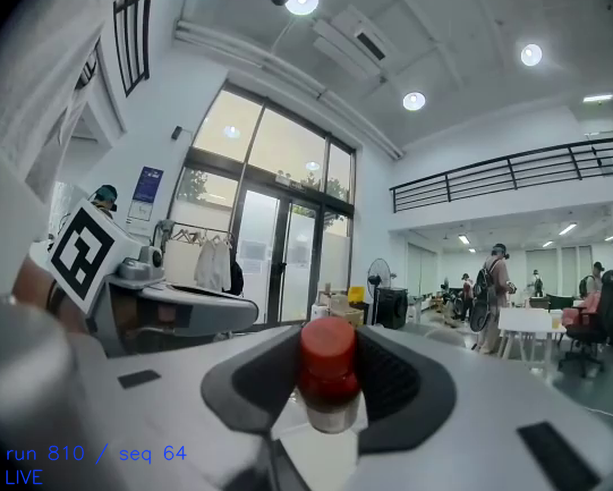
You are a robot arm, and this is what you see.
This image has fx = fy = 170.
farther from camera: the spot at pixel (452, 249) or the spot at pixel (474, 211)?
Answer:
The spot at pixel (452, 249)
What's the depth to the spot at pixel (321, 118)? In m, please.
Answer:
3.37 m
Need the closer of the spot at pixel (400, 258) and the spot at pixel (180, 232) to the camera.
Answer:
The spot at pixel (180, 232)
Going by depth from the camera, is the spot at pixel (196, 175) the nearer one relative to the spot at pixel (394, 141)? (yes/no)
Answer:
Yes
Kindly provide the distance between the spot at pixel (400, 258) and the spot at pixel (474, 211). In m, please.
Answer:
2.43 m
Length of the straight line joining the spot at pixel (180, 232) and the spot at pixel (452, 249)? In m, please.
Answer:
8.25 m
